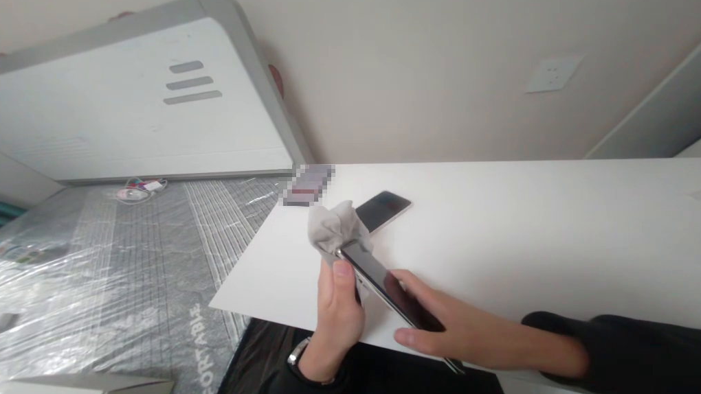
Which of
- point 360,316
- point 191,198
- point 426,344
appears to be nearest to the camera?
point 426,344

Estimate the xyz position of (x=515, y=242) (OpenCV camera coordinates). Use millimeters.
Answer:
(253, 95, 343)

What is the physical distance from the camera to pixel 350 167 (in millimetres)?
532

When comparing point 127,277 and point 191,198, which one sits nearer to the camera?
point 127,277

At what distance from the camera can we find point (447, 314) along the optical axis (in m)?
0.193

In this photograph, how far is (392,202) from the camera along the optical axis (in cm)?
40.9

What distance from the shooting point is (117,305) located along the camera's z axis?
52.4 centimetres

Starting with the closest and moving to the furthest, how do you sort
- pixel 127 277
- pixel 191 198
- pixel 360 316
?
1. pixel 360 316
2. pixel 127 277
3. pixel 191 198

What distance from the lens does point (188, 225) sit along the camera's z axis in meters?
0.735

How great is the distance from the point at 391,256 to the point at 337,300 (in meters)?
0.168

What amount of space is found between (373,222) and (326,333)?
9.09 inches

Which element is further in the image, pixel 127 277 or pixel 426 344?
pixel 127 277

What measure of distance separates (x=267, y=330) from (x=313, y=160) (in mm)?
735

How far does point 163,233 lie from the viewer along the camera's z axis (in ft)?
2.384

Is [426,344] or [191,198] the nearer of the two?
[426,344]

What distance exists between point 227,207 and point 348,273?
74.5cm

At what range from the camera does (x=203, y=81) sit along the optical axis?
23.66 inches

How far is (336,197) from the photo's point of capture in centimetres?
48.6

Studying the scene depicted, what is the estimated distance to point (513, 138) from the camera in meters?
0.742

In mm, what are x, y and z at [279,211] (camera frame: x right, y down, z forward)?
(-148, 41, 443)

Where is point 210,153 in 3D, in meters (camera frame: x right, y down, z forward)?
(-0.541, -0.222, 0.830)

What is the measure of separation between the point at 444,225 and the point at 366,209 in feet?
0.445

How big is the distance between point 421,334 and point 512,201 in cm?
36.6
